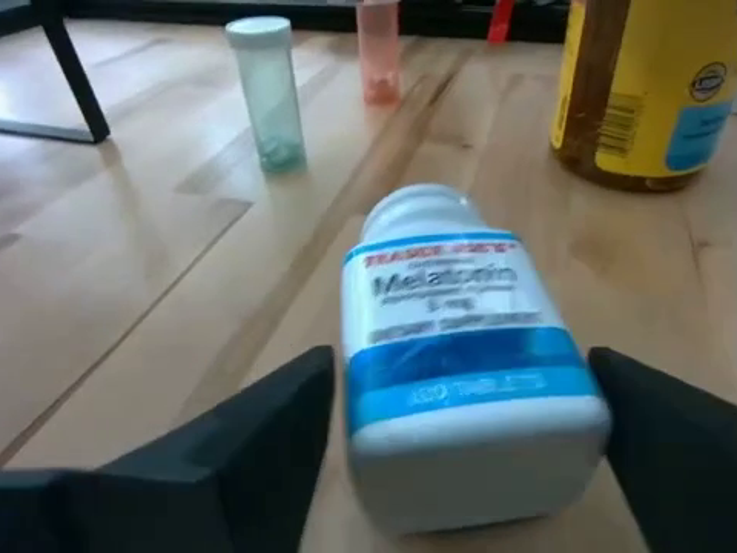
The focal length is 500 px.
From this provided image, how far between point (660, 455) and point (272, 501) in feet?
0.200

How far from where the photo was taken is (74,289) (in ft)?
0.596

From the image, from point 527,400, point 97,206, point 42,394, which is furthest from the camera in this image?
point 97,206

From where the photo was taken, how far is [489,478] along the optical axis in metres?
0.091

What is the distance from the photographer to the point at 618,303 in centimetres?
15.5

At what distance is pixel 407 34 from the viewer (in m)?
0.426

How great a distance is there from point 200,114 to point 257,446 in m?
0.277

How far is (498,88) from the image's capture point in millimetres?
316

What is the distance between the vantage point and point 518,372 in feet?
0.297

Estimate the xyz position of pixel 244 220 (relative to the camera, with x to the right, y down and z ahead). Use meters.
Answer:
(-0.050, -0.023, 0.209)

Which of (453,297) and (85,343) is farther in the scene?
(85,343)

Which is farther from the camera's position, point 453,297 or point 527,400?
point 453,297

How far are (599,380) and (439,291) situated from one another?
0.038 m

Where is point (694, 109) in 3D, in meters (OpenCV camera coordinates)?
(0.126, -0.064, 0.179)

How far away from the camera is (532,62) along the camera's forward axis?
1.165 ft

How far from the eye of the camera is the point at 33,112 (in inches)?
12.64

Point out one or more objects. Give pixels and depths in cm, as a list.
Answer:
- green vial (267, 89): 22.0 cm
- blue label (462, 341): 9.7 cm
- pink vial (380, 56): 29.1 cm

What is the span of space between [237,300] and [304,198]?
66mm
